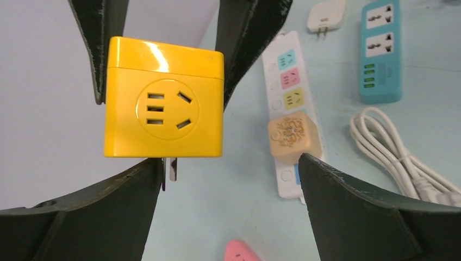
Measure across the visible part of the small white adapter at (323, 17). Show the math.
Real span ≈ 6.6 cm
Edges: (308, 17), (343, 17)
Apparent span = 343 − 308 = 35 px
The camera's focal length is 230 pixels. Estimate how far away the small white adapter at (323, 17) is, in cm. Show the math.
Depth = focal length × real span / apparent span = 230 × 6.6 / 35 = 43.4 cm
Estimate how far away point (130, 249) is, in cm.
10.2
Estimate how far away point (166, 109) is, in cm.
11.6
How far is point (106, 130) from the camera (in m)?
0.110
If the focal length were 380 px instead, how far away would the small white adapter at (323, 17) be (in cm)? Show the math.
Depth = focal length × real span / apparent span = 380 × 6.6 / 35 = 71.7 cm
